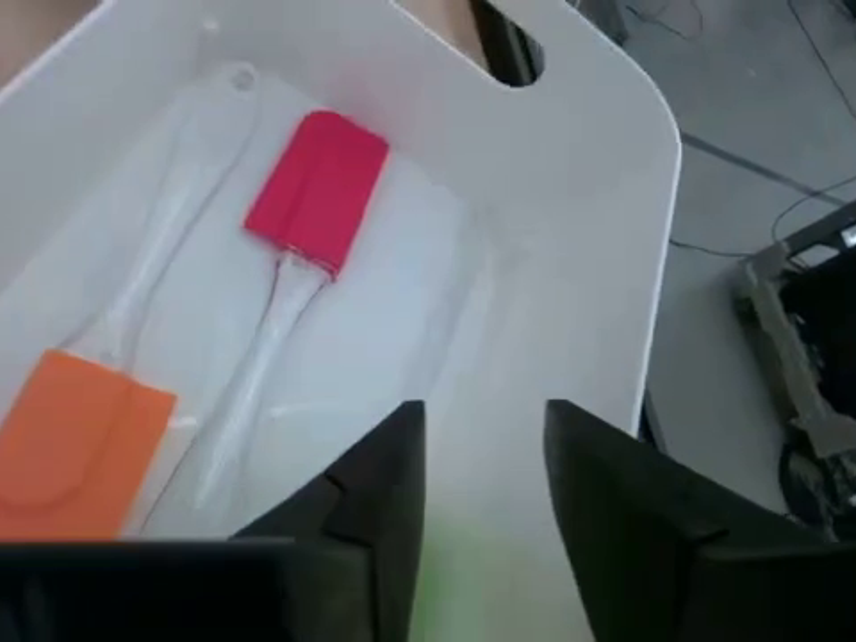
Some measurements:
<question>How far into the scene is the red spatula near (311,204), counting from the camera (mm)? Leave out the unit.</question>
<answer>193</answer>
<question>Could you tell me how far to the left or right the white bin near (485,311) is from the fingers (mm)? Leave out the unit. Use signs: + is left.</question>
<answer>-10</answer>
<question>Determine the lateral and vertical displacement of the end effector required to align it with the red spatula near (311,204) in the gripper frame. I need it in mm. Leave out the unit. Count left and down as positive.</question>
<answer>(50, -25)</answer>
<question>Ignoring left-right and up-down, how far ahead of the fingers along the tool axis is the white bin near (485,311) (mm)? Leave out the unit.</question>
<answer>99</answer>
